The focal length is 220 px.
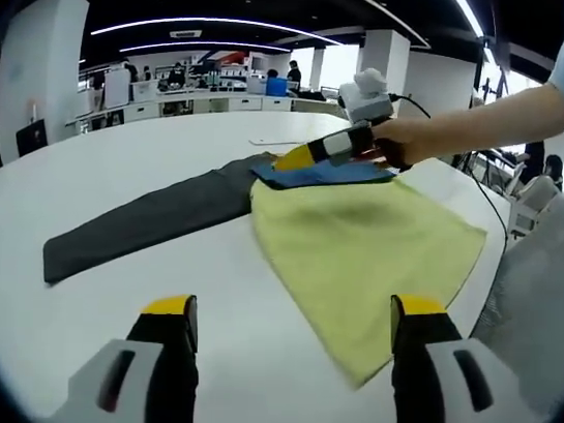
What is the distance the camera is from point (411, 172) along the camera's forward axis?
0.511 meters

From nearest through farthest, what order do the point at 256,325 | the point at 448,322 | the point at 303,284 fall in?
1. the point at 448,322
2. the point at 256,325
3. the point at 303,284

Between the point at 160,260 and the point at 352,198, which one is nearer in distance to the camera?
the point at 160,260

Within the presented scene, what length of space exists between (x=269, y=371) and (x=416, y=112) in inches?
215.87

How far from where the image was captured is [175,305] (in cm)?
9.0

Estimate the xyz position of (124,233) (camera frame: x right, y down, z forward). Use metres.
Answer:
(-0.193, 0.028, 0.215)

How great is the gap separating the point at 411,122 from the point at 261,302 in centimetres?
28.7

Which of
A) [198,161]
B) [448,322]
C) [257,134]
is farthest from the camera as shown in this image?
[257,134]

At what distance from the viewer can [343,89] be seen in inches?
10.36

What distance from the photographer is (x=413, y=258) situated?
0.746 feet

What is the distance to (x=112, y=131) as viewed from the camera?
0.655 metres

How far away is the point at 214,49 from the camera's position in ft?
17.108

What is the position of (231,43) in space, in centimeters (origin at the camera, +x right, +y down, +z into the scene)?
(-166.2, -522.0, 522.5)

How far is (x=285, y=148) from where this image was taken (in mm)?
538

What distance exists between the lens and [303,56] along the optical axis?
5824 millimetres

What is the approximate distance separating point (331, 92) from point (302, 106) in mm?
1954

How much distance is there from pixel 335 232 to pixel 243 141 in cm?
40.9

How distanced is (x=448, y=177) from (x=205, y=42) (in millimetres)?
7055

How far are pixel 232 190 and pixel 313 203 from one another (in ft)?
0.399

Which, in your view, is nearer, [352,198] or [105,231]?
[105,231]

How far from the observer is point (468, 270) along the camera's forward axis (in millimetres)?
207

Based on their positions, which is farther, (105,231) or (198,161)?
(198,161)

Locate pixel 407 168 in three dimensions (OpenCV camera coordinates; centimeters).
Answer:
(19.0, -6.6, 28.9)
